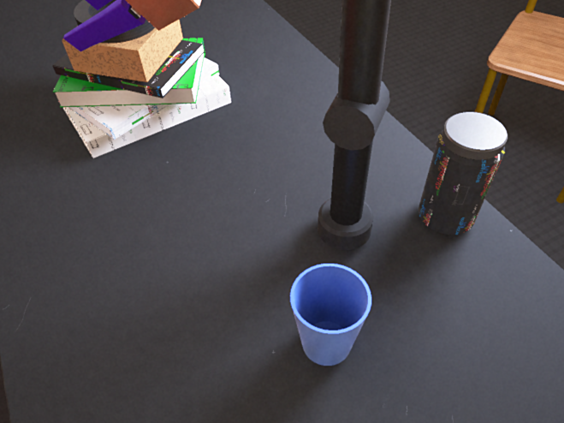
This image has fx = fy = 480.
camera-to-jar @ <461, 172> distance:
532 millimeters.
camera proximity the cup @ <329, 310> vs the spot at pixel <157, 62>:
The cup @ <329, 310>.
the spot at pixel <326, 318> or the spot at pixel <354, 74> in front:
The spot at pixel <354, 74>.
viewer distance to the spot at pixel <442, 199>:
574 millimeters.
